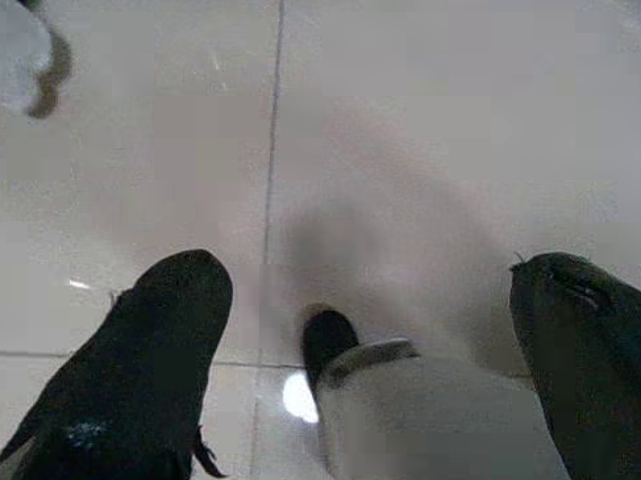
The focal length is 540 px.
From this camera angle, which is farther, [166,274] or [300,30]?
[300,30]

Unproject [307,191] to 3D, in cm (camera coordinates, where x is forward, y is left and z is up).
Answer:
(64.1, 1.5, 5.8)

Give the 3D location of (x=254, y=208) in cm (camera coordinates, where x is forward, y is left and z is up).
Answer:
(63.5, 7.7, 3.7)

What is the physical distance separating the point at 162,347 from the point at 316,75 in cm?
62.6

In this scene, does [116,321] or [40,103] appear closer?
[116,321]

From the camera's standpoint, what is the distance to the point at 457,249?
0.63m

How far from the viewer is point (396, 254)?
24.94 inches

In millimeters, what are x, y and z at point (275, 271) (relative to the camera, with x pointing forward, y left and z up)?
(629, 52, -37)

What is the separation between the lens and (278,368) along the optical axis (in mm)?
612

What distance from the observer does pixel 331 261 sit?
2.073ft

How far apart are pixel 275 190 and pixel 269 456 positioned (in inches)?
12.01

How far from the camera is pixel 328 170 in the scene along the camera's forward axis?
2.114ft

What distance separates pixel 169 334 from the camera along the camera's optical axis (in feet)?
0.24

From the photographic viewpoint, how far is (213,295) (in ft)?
0.32

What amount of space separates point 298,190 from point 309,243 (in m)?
0.07

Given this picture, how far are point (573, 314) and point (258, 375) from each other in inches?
22.15

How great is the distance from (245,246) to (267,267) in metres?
0.04

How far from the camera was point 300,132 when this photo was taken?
2.129ft

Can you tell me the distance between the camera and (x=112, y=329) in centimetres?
7.4
